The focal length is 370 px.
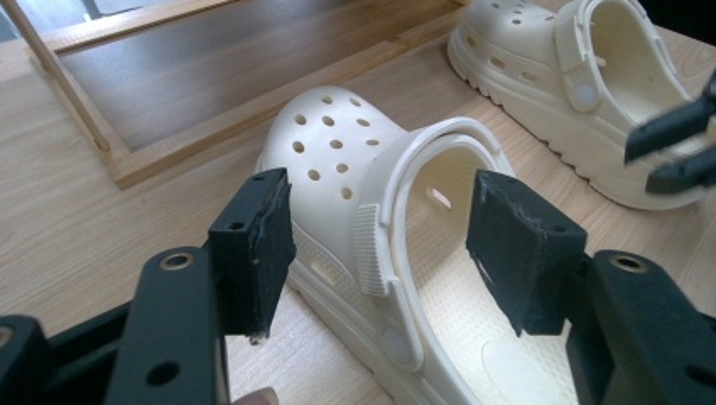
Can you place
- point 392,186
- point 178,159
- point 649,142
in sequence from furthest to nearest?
point 178,159, point 649,142, point 392,186

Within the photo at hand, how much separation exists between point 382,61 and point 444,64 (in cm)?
6.7

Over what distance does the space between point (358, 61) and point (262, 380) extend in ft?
0.982

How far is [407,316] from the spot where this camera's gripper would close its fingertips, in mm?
61

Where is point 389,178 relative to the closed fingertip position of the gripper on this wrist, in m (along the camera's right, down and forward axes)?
(0.008, -0.005, 0.042)

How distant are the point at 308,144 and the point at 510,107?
8.45 inches

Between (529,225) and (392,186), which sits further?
(392,186)

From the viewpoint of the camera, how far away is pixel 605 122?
26.5cm

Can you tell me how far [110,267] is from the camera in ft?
0.733

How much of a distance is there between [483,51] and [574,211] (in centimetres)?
16.8

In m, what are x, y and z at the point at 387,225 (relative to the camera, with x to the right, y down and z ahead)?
(0.011, 0.009, 0.143)

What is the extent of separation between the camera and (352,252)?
169 millimetres

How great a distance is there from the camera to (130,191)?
26.0cm

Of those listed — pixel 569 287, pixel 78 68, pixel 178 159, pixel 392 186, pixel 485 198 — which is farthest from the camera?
pixel 78 68

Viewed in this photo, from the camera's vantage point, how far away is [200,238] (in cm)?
24.0

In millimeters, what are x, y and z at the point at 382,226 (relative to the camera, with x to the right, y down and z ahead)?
(9, 9, 143)

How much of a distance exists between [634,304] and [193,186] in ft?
0.875

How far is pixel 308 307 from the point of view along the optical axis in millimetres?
215

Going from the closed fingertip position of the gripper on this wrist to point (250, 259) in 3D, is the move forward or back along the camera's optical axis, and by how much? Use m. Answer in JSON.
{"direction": "back", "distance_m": 0.031}

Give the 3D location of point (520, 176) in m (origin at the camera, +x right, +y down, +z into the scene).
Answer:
(0.130, -0.021, 0.292)

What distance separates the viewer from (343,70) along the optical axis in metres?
0.358

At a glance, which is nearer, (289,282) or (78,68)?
(289,282)

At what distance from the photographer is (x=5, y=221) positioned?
0.238 m

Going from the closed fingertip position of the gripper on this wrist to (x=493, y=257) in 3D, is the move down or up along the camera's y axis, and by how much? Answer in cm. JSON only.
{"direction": "down", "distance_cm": 1.9}

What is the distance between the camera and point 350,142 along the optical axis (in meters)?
0.207

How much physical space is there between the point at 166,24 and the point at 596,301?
18.76 inches

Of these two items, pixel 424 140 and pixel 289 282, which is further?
pixel 289 282
